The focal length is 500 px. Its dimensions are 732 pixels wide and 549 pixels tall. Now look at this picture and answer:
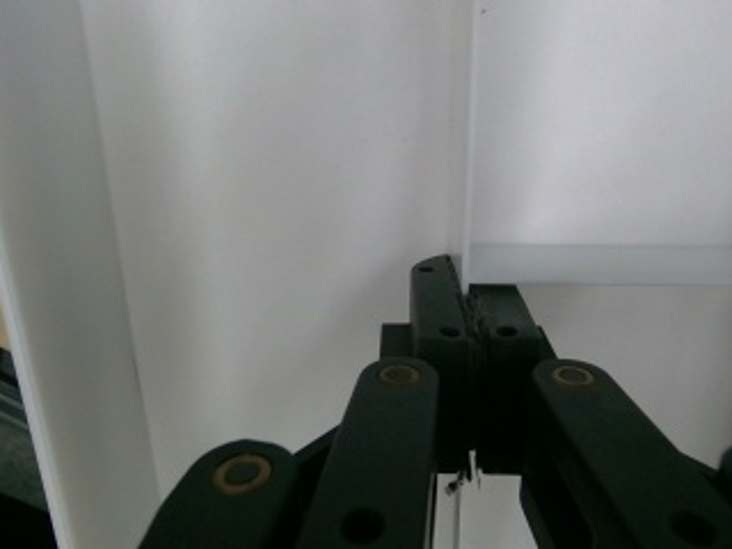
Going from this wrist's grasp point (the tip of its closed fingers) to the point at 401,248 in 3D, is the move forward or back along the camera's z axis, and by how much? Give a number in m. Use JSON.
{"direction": "forward", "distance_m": 0.062}

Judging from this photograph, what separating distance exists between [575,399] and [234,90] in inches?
5.85

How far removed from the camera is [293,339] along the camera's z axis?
18.7 cm

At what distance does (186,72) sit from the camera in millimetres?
170

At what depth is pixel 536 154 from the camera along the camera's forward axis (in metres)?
0.161

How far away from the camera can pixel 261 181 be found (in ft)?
0.577

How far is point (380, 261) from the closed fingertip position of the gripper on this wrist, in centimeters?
6.7

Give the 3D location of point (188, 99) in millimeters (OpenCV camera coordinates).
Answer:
(-59, -59, 172)

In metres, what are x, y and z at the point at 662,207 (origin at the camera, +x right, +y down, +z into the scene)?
(0.101, -0.023, 0.160)

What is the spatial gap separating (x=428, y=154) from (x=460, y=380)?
10.1cm

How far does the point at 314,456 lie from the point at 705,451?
17.8cm

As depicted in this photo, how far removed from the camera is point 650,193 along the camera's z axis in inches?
6.29

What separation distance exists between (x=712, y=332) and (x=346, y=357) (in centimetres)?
13.3

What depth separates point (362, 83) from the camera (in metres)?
0.164

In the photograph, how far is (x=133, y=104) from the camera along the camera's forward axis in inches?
6.88

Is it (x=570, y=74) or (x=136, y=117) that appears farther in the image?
(x=136, y=117)

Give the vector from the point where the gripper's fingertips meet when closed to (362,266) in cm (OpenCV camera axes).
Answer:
(-2.2, -1.0, 6.5)

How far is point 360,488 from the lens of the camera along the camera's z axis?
0.175 feet

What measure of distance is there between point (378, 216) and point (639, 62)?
0.324ft

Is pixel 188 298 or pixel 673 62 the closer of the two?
pixel 673 62

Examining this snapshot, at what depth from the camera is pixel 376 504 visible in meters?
0.051

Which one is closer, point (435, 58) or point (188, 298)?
point (435, 58)

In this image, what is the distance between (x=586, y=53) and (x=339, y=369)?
137 mm

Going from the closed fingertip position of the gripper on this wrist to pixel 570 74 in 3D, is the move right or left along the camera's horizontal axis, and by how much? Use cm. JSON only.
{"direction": "right", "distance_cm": 4.6}

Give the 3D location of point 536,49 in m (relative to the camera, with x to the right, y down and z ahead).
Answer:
(0.054, -0.072, 0.153)
